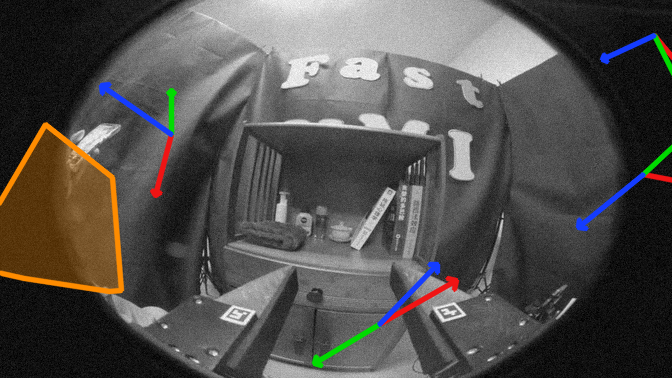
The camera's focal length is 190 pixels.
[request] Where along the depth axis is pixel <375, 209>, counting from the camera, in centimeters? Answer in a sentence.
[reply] From the viewpoint of this photo, pixel <375, 209> is 59.8 cm away.
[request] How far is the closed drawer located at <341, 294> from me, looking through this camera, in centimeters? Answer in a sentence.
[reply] Relative to the camera, the closed drawer located at <341, 294> sits at a depth of 39.4 cm.
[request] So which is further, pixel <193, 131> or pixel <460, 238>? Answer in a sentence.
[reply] Comparing pixel <193, 131> with pixel <460, 238>, the object at greater depth is pixel <460, 238>.
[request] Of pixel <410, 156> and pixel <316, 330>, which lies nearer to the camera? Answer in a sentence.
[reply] Measured from the camera, the closer of pixel <410, 156> and pixel <316, 330> is pixel <316, 330>.
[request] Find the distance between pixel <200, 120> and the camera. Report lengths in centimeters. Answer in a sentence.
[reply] The distance from the camera to pixel <200, 120> is 65.7 cm.
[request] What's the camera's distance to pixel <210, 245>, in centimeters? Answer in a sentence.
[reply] In camera coordinates, pixel <210, 245> has a depth of 80.4 cm.
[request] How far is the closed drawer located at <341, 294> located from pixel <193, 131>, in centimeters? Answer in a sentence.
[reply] The Euclidean distance from the closed drawer located at <341, 294> to pixel <193, 131> measures 91.7 cm.
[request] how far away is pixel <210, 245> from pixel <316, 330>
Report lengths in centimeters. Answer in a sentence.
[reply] The straight-line distance between pixel <316, 330> and pixel <210, 245> is 75.0 cm.
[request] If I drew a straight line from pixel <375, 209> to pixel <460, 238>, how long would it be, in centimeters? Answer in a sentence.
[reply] Pixel <375, 209> and pixel <460, 238> are 55.6 cm apart.
